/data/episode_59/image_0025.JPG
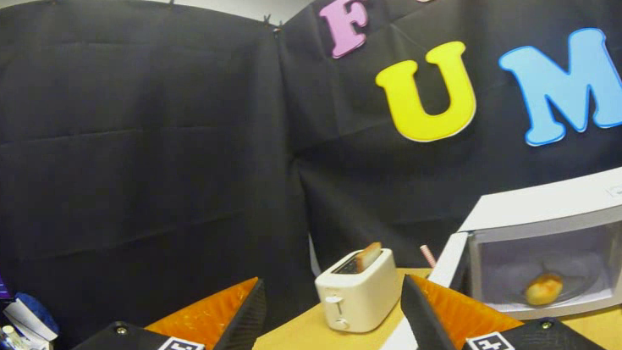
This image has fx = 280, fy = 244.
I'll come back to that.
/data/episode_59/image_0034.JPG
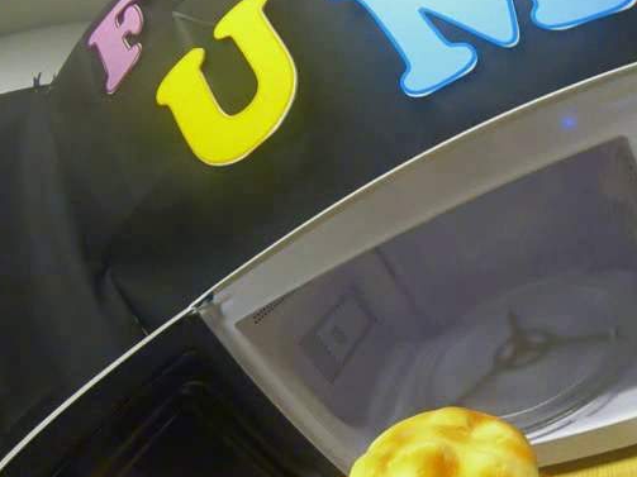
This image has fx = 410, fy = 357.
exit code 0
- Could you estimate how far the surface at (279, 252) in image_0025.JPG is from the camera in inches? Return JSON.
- {"estimate_in": 37.4}
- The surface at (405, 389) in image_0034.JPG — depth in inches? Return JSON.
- {"estimate_in": 13.5}
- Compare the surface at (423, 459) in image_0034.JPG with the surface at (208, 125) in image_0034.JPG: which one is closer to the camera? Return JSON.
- {"estimate": "surface at (423, 459) in image_0034.JPG"}
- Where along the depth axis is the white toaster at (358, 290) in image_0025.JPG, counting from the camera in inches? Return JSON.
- {"estimate_in": 18.3}
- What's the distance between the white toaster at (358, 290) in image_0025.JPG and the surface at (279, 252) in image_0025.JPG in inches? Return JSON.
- {"estimate_in": 20.8}
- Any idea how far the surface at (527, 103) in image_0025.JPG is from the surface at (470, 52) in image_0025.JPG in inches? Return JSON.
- {"estimate_in": 9.2}
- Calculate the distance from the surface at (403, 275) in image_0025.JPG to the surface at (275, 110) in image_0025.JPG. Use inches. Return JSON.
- {"estimate_in": 32.5}
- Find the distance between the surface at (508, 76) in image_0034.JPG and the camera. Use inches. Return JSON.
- {"estimate_in": 17.3}
